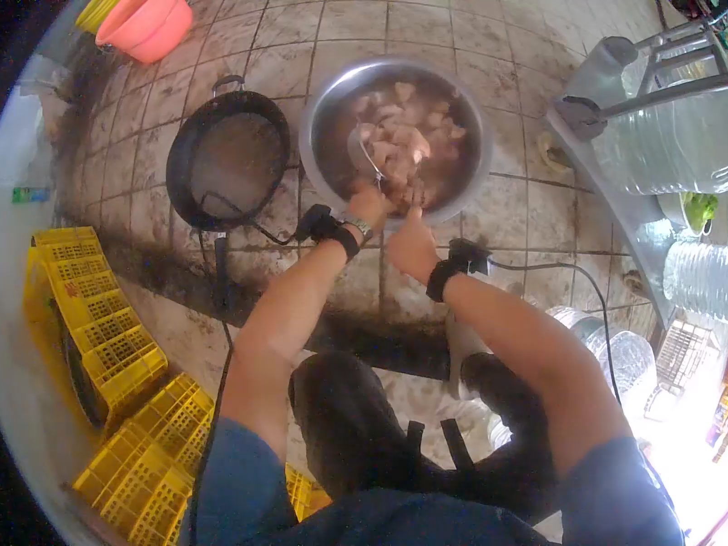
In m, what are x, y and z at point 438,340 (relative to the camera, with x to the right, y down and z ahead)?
(0.195, 0.179, 0.708)

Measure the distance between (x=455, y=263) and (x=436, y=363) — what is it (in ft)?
1.47

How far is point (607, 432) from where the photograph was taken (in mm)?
168

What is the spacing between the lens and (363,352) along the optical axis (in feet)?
2.30

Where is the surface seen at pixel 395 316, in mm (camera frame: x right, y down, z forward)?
(78, 112, 700)

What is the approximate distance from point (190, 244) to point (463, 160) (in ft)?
2.46

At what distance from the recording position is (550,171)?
2.164ft

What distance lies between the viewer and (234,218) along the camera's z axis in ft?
2.00

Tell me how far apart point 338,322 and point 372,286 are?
0.12 metres

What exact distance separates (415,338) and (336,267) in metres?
0.41

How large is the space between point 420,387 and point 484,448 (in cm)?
35.4

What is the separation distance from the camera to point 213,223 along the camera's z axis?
639 mm

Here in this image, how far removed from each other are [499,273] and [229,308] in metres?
0.73

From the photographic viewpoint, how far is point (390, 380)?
69.7 cm

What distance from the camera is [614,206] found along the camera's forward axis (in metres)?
0.46

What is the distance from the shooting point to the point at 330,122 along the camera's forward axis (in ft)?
1.84

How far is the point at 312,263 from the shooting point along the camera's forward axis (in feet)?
1.14

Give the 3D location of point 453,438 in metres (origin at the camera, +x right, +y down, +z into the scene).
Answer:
(0.159, 0.314, 0.441)
